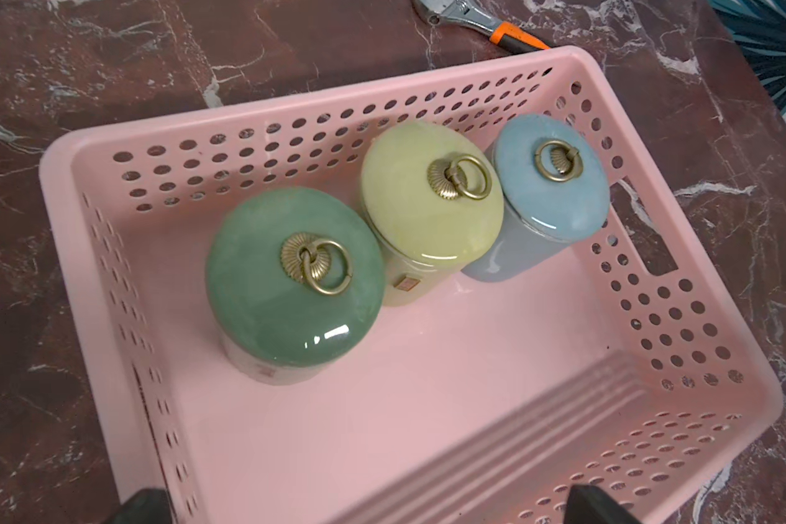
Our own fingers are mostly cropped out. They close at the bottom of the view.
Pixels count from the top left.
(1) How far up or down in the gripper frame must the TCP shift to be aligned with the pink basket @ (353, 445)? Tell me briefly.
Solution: Move 4.5 inches down.
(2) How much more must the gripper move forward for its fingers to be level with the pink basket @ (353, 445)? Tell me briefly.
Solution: That'd be 4.6 inches.
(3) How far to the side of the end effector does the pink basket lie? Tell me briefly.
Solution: About 0.3 inches to the left.
